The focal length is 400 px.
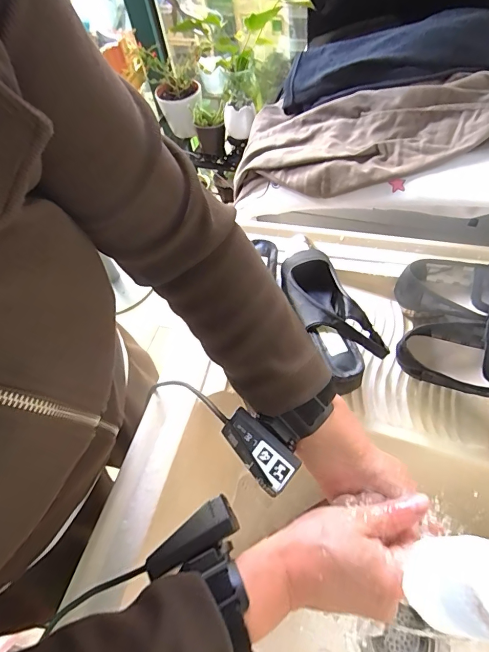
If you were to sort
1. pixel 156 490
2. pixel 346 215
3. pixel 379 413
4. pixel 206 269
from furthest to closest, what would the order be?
1. pixel 346 215
2. pixel 379 413
3. pixel 156 490
4. pixel 206 269

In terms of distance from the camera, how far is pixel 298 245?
2.055ft

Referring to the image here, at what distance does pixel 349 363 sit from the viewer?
483 mm

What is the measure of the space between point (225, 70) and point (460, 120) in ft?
2.24

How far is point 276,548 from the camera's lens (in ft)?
1.04

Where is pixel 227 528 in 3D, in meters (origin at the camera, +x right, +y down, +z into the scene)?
(-0.011, 0.152, 0.335)

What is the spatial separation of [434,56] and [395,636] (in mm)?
902

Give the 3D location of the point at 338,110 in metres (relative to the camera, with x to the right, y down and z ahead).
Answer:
(0.166, -0.382, 0.640)

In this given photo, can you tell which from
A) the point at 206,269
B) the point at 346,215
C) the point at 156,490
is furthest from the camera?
the point at 346,215

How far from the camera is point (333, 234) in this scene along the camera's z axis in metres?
0.62

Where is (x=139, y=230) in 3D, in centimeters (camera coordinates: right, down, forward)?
(-7.7, -7.3, 29.5)

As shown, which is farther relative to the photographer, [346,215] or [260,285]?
[346,215]

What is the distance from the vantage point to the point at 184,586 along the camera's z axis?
298 millimetres

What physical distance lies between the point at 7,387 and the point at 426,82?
0.77 metres

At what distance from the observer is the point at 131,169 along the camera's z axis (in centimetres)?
27.0

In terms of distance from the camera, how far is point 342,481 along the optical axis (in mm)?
362

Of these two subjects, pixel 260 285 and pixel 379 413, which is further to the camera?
pixel 379 413

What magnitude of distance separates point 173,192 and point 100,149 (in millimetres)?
57

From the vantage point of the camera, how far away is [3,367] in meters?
0.21

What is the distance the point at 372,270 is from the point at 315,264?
10.0 cm

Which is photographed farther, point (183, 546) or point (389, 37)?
point (389, 37)

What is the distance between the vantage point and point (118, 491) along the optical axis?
468mm

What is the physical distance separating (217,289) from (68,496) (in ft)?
0.76
